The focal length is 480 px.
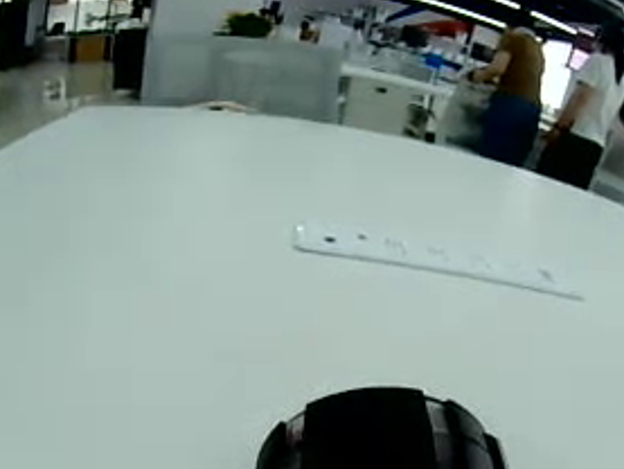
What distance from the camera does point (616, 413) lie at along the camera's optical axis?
239 mm

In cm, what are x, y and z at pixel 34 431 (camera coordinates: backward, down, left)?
(-16.9, 7.6, 12.3)

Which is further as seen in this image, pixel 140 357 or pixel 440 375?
pixel 440 375

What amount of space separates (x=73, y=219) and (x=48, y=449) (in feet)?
0.756

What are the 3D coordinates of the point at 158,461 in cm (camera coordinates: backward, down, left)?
(-16.9, 8.7, 6.4)

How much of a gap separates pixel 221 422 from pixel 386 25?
20.672 feet

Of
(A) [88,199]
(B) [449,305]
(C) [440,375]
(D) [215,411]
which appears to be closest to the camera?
(D) [215,411]

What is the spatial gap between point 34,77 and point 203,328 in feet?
19.198

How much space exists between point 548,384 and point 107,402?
0.249 meters

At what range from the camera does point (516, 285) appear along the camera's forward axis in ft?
1.233

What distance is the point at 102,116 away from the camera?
0.690 metres

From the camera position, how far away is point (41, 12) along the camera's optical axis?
5.073 meters

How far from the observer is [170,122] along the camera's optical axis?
0.684m

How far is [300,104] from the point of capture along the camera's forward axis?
3.320ft

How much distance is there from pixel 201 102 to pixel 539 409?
0.908 metres

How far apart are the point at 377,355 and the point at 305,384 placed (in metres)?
0.051

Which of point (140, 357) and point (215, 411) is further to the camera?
point (140, 357)

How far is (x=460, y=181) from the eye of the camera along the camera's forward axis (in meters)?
0.650

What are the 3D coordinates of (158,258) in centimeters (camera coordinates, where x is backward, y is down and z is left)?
(-31.6, 1.2, 10.4)

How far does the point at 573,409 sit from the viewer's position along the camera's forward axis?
237 mm

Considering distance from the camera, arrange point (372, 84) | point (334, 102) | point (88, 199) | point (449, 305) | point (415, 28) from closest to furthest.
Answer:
point (449, 305) → point (88, 199) → point (334, 102) → point (372, 84) → point (415, 28)

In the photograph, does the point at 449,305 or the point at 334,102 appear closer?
the point at 449,305

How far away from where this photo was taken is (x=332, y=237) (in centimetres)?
38.7
